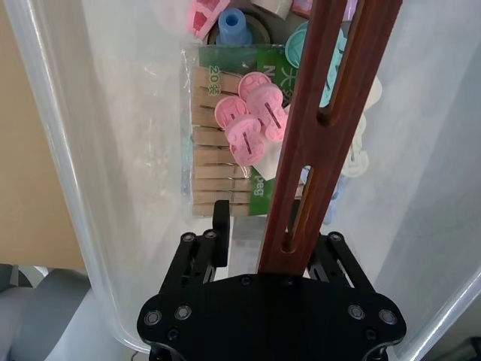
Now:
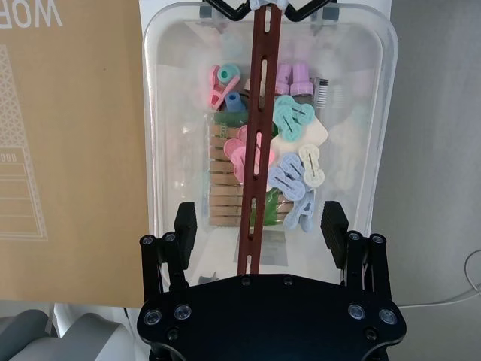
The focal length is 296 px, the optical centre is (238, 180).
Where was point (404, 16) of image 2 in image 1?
out of view
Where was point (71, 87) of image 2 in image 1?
out of view
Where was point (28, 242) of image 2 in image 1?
out of view
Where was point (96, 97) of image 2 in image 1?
out of view
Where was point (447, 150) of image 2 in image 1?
out of view
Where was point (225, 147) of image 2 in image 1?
[216, 109]
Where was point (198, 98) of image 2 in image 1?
[170, 15]
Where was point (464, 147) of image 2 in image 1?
out of view
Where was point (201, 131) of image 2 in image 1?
[177, 77]
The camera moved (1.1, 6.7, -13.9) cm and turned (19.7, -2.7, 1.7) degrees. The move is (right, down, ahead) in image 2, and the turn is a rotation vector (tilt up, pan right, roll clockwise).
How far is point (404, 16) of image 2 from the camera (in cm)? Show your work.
In image 1: out of view, so can't triangulate
Depth by eye ≈ 80.3 cm
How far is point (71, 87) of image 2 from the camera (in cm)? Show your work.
In image 1: out of view, so can't triangulate
Depth by eye ≈ 43.3 cm
